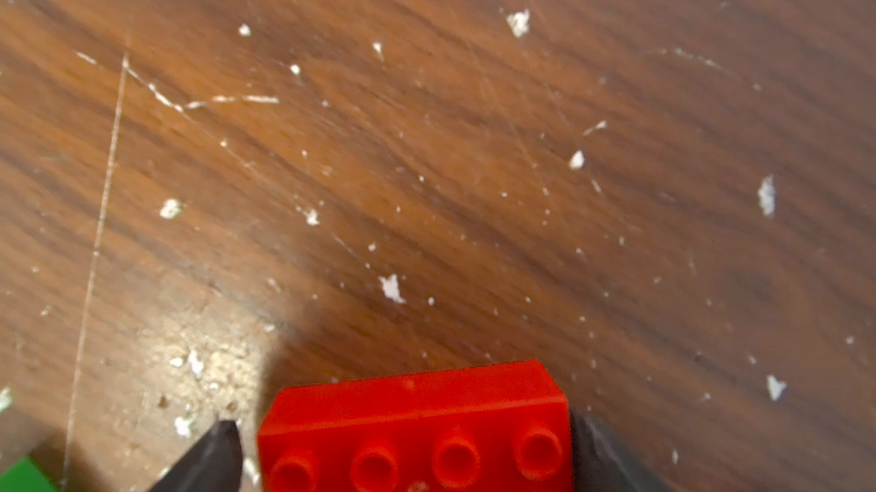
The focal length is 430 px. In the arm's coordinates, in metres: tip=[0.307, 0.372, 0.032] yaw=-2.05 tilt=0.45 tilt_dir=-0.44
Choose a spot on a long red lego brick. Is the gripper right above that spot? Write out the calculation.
Long red lego brick: pixel (416, 471)
Going straight down, the gripper lands at: (395, 447)
Gap right in the image ≈ 0.004 m
Gap up in the image ≈ 0.005 m, after correcting for the viewing angle (in raw pixels, the point is below the landing spot)
Image right, in the arm's axes = (cos(yaw), sin(yaw)) = (cos(-2.05), sin(-2.05)) = (-0.461, -0.887)
Image up, in the arm's axes = (-sin(yaw), cos(yaw)) = (0.887, -0.461)
Move = gap right · image right + gap up · image up = 0.004 · (-0.461, -0.887) + 0.005 · (0.887, -0.461) = (0.003, -0.006) m
Target = tip + move = (0.307, 0.372) + (0.003, -0.006) = (0.310, 0.366) m
Length of the move = √(0.003² + (-0.006)²) = 0.007 m
Lined up (within 0.02 m)? 0.007 < 0.02, so yes
